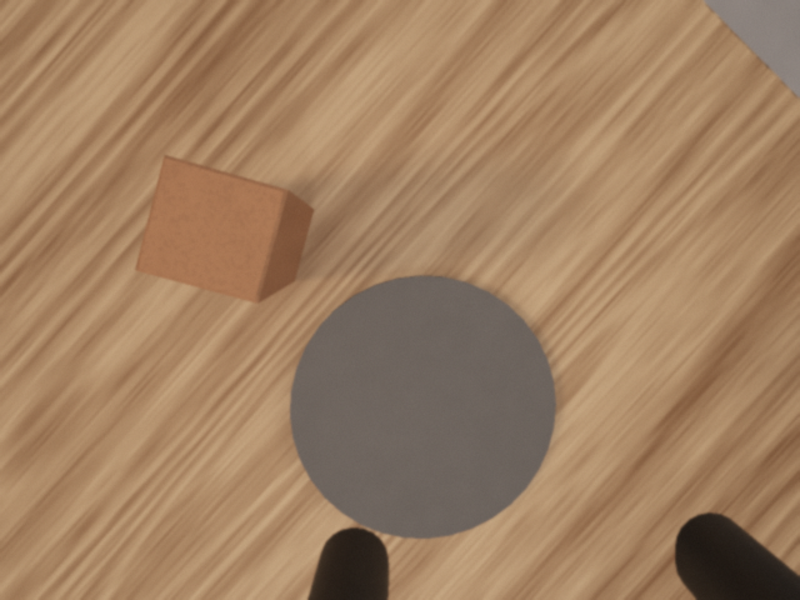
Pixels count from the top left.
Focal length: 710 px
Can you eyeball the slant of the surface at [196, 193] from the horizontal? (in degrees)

Approx. 0°

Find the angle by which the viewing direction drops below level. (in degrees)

Approx. 84°

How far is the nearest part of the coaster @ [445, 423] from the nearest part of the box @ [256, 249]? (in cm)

Approx. 2 centimetres

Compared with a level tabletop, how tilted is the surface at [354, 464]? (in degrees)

Approx. 0°

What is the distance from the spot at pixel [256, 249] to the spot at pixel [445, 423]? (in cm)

Approx. 13 centimetres

